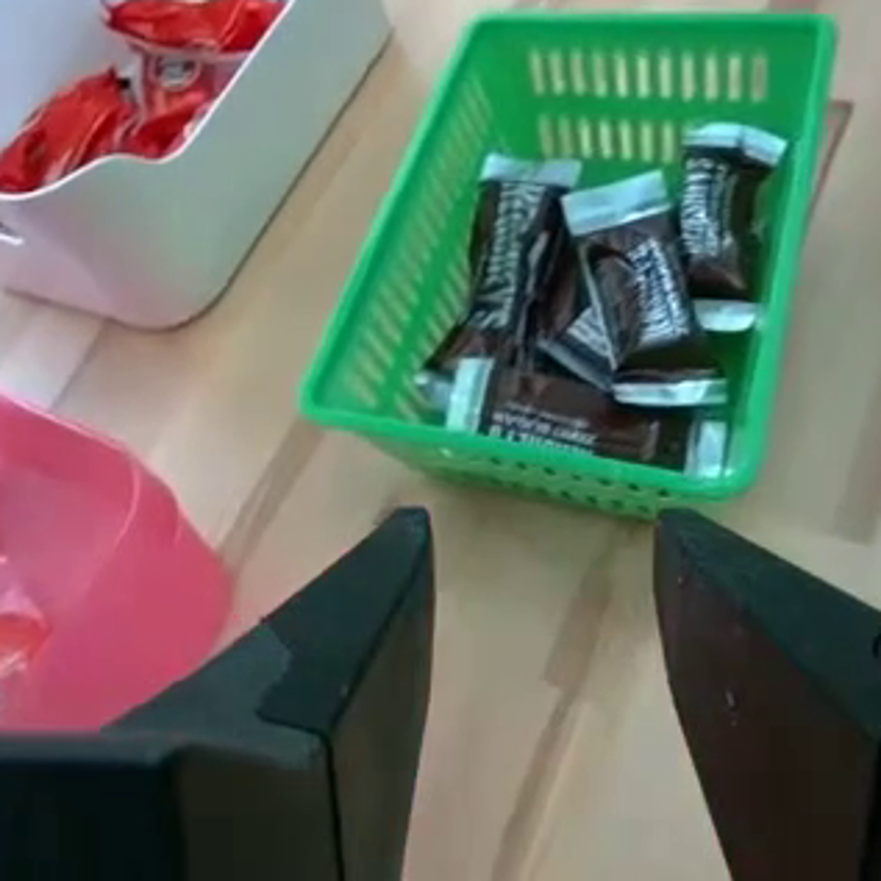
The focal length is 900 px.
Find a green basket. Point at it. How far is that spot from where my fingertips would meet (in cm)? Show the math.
Where the fingertips would meet: pixel (547, 546), depth ~ 11.0 cm
Green basket: pixel (587, 87), depth ~ 29.2 cm
Forward = object depth - fingertip depth = 29.2 - 11.0 = 18.2 cm
Right of the fingertips ~ 3.0 cm
Down from the fingertips ~ -11.7 cm
Distance = sqrt(forward**2 + right**2 + down**2) = sqrt(18.2**2 + 3.0**2 + (-11.7)**2) = 21.8 cm
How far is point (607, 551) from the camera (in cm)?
24.7
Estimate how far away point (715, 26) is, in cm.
26.2
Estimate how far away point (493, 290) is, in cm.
27.0
